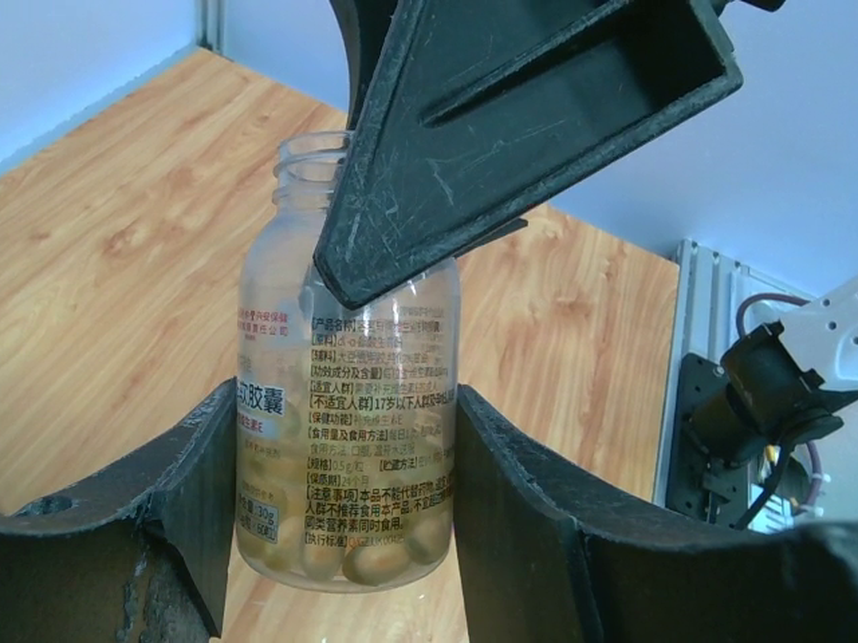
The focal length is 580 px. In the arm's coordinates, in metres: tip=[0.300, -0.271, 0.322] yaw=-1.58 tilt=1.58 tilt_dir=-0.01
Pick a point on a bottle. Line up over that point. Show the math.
Bottle: at (346, 371)
Where the gripper would land: (349, 394)
Gap right in the picture ~ -0.006 m
Gap up in the picture ~ -0.017 m, ignoring height (the point only appears above the landing spot because of the viewpoint)
Picture right, in the arm's axes = (cos(yaw), sin(yaw)) = (cos(-1.58), sin(-1.58)) = (-0.009, -1.000)
Picture up, in the arm's axes = (-sin(yaw), cos(yaw)) = (1.000, -0.009)
Move = gap right * picture right + gap up * picture up = -0.006 * (-0.009, -1.000) + (-0.017) * (1.000, -0.009) = (-0.017, 0.006) m
Target = tip + move = (0.300, -0.271) + (-0.017, 0.006) = (0.283, -0.265) m
Length of the move = sqrt((-0.017)**2 + 0.006**2) = 0.018 m
Lined up before moving (within 0.02 m)? 0.018 < 0.02, so yes
